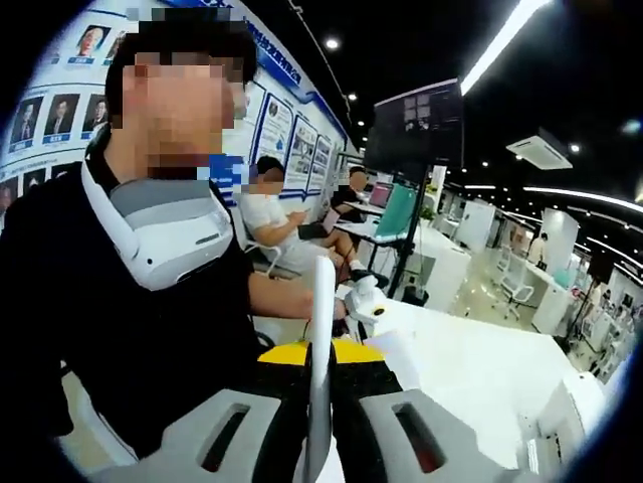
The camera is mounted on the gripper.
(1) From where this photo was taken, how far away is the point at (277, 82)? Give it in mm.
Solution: 1754 millimeters
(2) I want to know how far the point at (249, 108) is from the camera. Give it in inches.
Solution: 61.1 inches
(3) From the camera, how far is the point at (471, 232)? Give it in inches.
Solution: 88.3 inches
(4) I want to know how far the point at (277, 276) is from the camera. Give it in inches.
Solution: 58.7 inches
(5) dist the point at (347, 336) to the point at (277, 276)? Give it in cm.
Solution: 119.0 centimeters
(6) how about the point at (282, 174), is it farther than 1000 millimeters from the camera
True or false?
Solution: true
